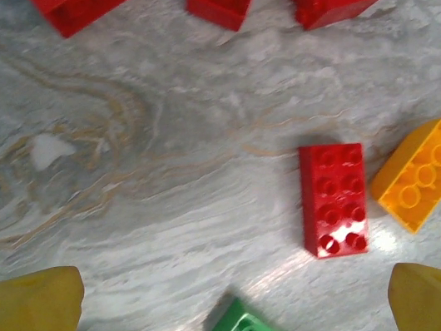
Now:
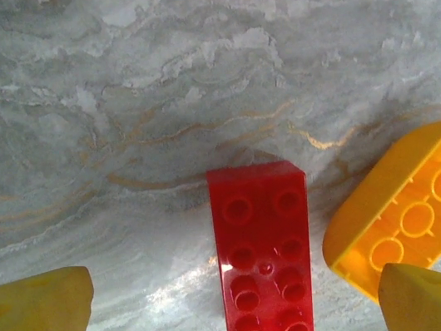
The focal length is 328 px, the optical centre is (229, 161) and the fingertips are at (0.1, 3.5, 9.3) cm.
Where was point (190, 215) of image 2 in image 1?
[287, 174]
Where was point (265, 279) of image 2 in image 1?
[339, 208]
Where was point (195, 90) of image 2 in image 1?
[294, 98]
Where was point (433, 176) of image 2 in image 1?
[431, 150]
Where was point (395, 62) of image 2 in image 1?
[403, 91]
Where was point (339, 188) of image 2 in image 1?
[375, 164]
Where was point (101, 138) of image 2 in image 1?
[240, 122]
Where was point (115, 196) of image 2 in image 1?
[244, 158]
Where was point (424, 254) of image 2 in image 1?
[432, 198]
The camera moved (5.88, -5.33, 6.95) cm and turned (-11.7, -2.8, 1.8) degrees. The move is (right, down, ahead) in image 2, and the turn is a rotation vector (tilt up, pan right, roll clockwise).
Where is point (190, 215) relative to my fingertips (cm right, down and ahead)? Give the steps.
Match in image 1: (287, 174)
Lens distortion: small
Without the rotation = (287, 174) rotated by (11.7, 2.8, -1.8) degrees = (304, 104)
Disparity in x = 304 - 190 = 114 px
Pixels from centre = 304 - 229 = 75 px
Depth = (focal length × move right - pixels from centre × move ahead) / disparity = (328 × 5.88 - 75 × 6.95) / 114 = (1928.64 - 521.25) / 114 = 1407.39 / 114 = 12.3 cm
Right of the camera = (x - centre x) × depth / focal length = (190 - 229) × 12.3 / 328 = -1.5 cm
Down from the camera = (y - centre y) × depth / focal length = (215 - 161) × 12.3 / 328 = 2.0 cm
From the fingertips = (right, down, depth) - fingertips = (-1.5, 2.0, 12.3) - (0.1, 3.5, 9.3) = (-1.6, -1.5, 3.0) cm
Would the fingertips close on that exact spot? no
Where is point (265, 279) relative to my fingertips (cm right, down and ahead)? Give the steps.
Match in image 1: (339, 208)
Lens distortion: small
Without the rotation = (339, 208) rotated by (11.7, 2.8, -1.8) degrees = (357, 137)
Disparity in y = 137 - 279 = -142 px
Pixels from centre = 137 - 161 = -24 px
Depth = (focal length × move down - pixels from centre × move ahead) / disparity = (328 × (-5.33) - (-24) × 6.95) / (-142) = (-1748.24 - (-166.8)) / (-142) = -1581.44 / (-142) = 11.1 cm
Right of the camera = (x - centre x) × depth / focal length = (265 - 229) × 11.1 / 328 = 1.2 cm
Down from the camera = (y - centre y) × depth / focal length = (279 - 161) × 11.1 / 328 = 4.0 cm
From the fingertips = (right, down, depth) - fingertips = (1.2, 4.0, 11.1) - (0.1, 3.5, 9.3) = (1.1, 0.5, 1.8) cm
Would the fingertips close on that exact spot? maybe
